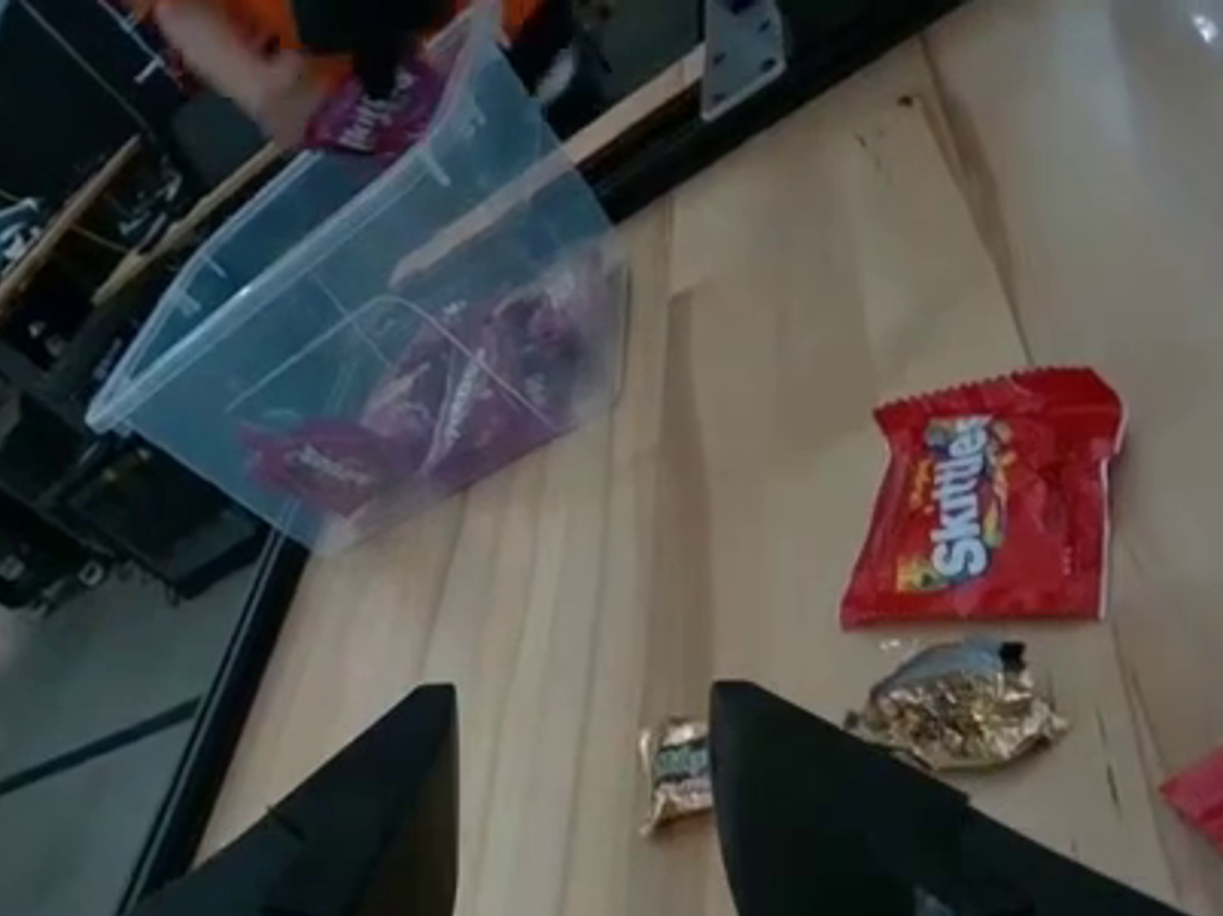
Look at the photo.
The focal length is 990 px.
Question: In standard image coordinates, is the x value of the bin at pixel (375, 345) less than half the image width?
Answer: Yes

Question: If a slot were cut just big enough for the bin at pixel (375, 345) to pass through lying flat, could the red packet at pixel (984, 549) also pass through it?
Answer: Yes

